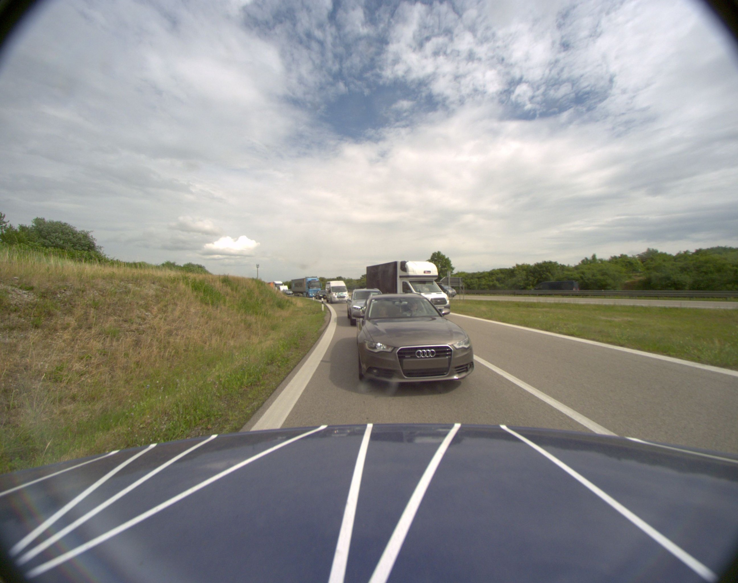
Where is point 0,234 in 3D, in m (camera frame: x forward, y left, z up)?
(33.90, 48.33, 7.82)

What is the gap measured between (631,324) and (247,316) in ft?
62.7

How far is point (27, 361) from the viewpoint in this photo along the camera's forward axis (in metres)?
4.64

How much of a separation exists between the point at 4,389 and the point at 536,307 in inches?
1031

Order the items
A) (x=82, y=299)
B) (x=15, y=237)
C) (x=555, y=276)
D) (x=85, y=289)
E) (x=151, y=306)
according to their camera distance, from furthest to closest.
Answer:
(x=555, y=276)
(x=15, y=237)
(x=151, y=306)
(x=85, y=289)
(x=82, y=299)

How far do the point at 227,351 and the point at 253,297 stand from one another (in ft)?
36.0

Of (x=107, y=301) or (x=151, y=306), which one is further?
(x=151, y=306)

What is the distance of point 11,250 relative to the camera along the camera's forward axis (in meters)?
20.1

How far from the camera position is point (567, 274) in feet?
161

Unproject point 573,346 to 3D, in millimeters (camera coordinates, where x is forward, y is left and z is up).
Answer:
(6974, -5478, -1396)

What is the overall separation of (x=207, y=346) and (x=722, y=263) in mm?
60850

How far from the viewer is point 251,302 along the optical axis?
17.9m

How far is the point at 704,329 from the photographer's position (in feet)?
38.6

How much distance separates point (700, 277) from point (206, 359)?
5904cm

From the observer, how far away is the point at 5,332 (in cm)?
492

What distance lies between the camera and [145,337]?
721 cm

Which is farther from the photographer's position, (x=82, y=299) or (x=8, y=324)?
(x=82, y=299)

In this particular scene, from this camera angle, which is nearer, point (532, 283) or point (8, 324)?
point (8, 324)

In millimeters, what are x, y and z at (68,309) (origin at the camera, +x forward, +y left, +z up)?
(6486, 7551, -368)

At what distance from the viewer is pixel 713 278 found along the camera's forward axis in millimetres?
35036

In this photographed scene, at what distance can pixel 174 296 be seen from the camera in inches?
421

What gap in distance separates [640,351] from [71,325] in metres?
13.3

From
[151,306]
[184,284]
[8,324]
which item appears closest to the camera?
[8,324]
